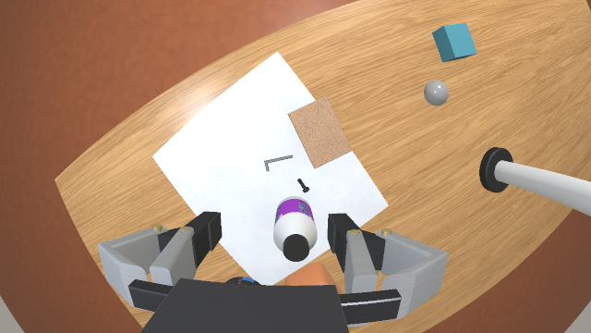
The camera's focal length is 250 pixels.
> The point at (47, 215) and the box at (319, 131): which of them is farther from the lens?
The point at (47, 215)
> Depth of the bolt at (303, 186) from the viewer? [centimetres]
39.0 cm
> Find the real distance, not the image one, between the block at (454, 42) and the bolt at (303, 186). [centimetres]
35.0 cm
